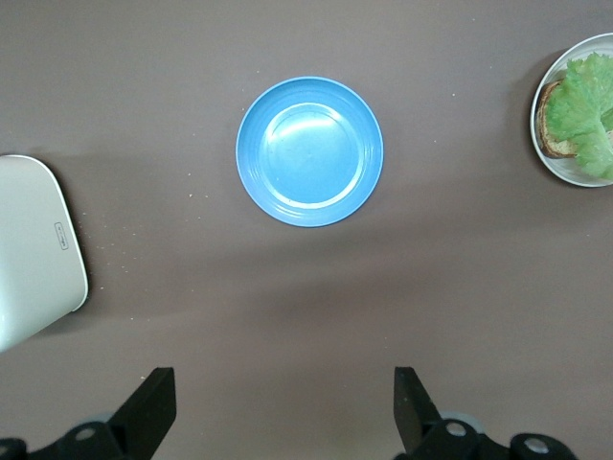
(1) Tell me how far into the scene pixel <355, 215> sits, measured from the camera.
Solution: About 0.540 metres.
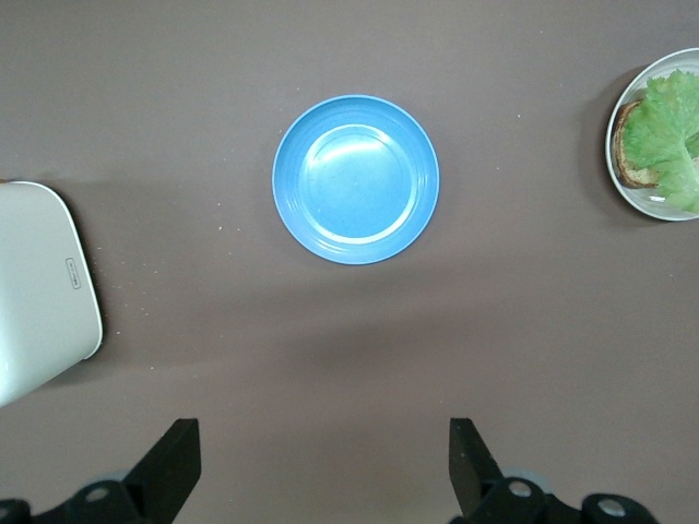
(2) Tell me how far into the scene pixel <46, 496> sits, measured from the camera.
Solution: About 0.601 metres.
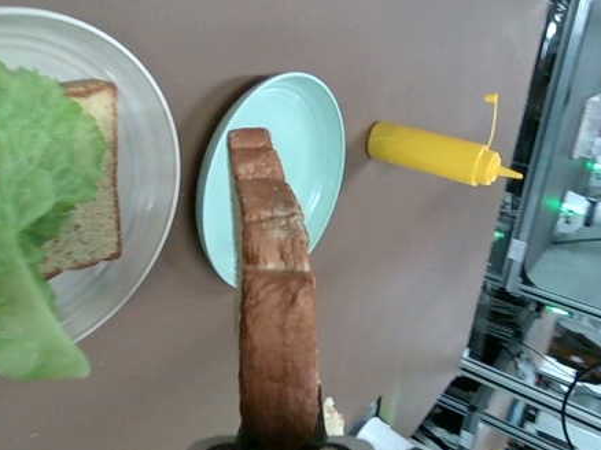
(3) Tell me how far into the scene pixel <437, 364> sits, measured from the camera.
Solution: About 1.364 metres.
